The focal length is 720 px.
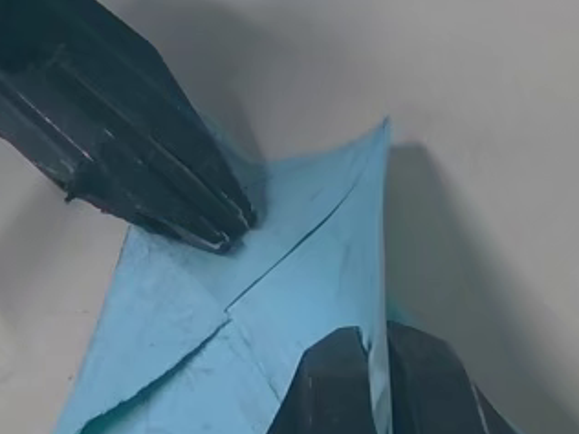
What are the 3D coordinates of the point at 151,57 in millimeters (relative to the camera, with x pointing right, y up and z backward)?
(-27, 31, -143)

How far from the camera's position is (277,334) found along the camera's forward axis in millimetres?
122

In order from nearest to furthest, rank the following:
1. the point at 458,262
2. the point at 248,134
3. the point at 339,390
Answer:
the point at 339,390
the point at 458,262
the point at 248,134

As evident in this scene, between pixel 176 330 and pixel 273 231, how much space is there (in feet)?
0.086

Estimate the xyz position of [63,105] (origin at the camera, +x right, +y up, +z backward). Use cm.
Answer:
(-4.3, 2.1, -13.8)

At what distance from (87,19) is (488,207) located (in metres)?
0.087

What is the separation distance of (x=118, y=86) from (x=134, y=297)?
4.3cm

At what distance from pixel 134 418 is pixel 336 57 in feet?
0.296

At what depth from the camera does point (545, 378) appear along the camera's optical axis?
0.105 metres

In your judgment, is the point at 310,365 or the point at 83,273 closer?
the point at 310,365

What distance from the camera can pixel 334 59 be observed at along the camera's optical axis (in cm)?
16.6

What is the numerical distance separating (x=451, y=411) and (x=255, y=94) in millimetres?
117

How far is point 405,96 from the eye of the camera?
5.87 inches

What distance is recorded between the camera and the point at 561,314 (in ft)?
0.359

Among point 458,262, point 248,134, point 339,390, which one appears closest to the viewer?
point 339,390

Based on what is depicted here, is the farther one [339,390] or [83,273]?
[83,273]

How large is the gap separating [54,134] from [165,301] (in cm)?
3.8

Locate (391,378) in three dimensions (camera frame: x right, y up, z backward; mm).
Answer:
(11, -18, -77)

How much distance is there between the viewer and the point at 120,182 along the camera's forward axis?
0.437 feet

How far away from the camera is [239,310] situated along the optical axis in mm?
130

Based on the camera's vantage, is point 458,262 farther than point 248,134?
No

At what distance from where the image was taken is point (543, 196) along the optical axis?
12.2cm

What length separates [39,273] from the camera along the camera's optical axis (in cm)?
18.5
